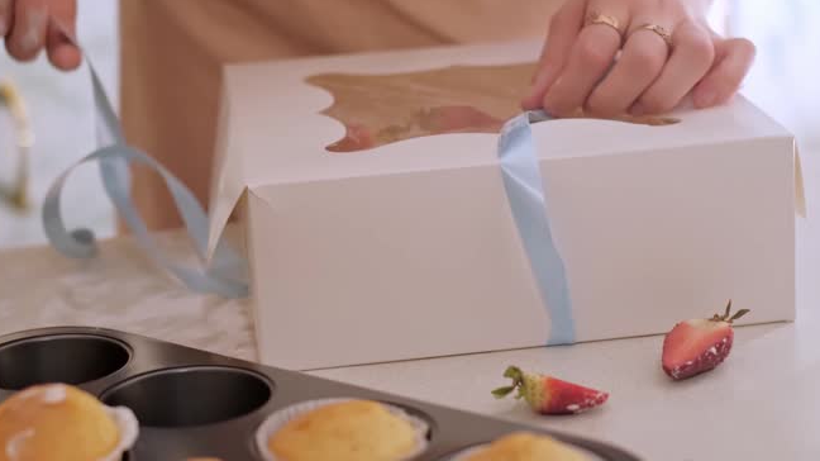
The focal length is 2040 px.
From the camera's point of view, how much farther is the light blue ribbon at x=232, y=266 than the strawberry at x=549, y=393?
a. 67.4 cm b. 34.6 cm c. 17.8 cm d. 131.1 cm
c
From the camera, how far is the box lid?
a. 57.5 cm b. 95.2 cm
b
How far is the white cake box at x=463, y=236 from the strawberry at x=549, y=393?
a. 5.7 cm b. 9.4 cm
b
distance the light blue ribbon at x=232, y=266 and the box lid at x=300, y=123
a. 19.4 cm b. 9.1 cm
b
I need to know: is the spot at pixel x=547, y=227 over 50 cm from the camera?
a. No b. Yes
b
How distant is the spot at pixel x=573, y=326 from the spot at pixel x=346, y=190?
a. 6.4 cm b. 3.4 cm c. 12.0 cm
c
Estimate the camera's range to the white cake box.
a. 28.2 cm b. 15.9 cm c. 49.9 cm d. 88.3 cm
d
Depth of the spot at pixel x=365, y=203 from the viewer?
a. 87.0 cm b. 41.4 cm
a
